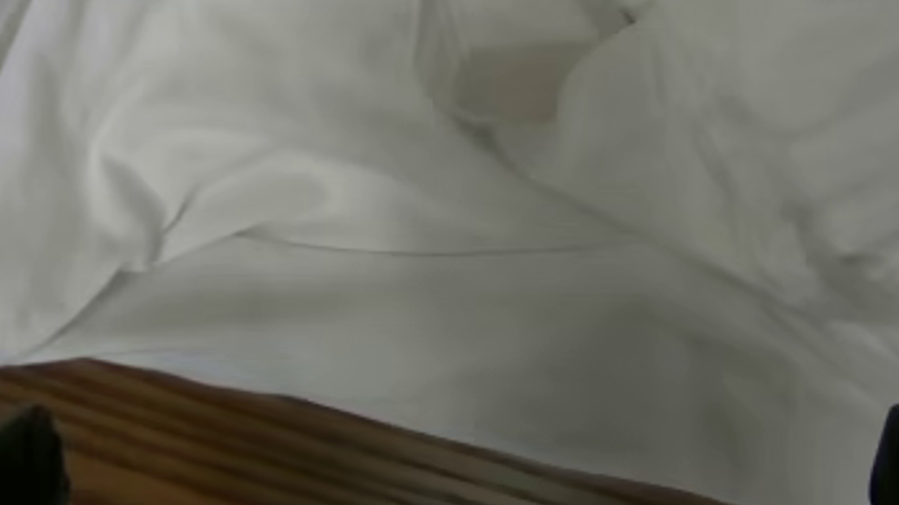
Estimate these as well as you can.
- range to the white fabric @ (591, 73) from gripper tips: 129 mm.
